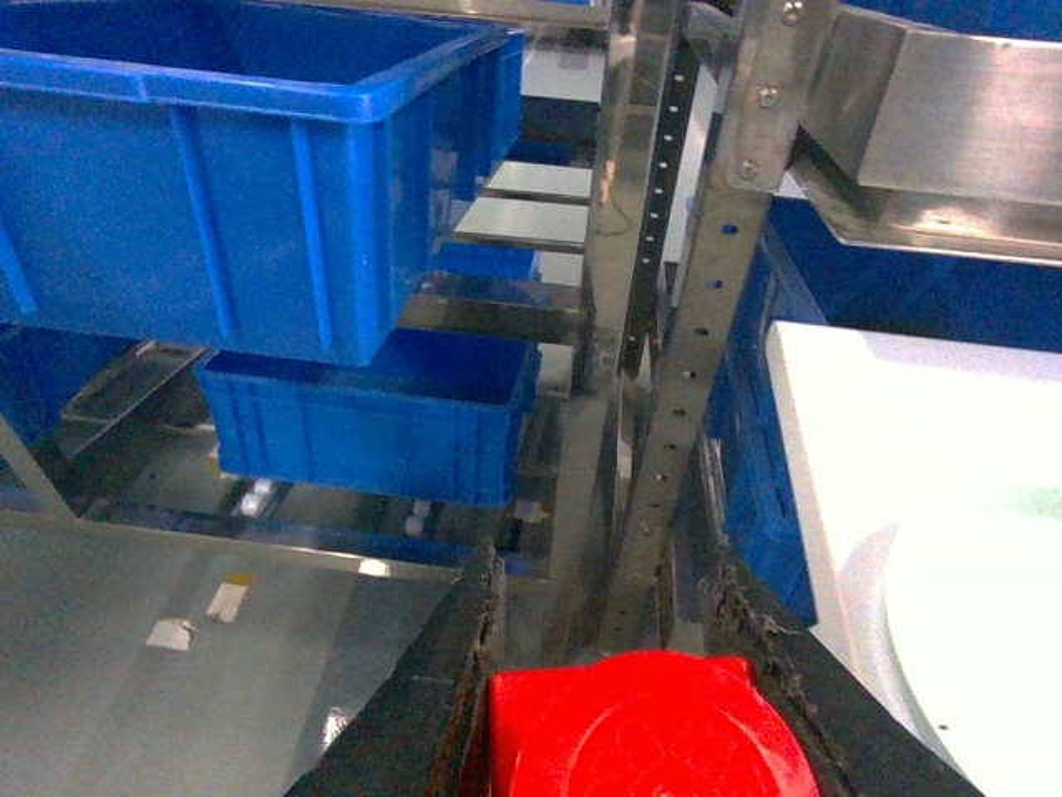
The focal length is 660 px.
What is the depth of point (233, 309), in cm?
41.3
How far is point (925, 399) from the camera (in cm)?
40.1
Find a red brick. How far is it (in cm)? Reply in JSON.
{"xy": [639, 738], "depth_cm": 6.2}
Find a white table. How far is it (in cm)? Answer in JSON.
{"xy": [863, 417], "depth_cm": 38.9}
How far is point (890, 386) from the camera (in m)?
0.407
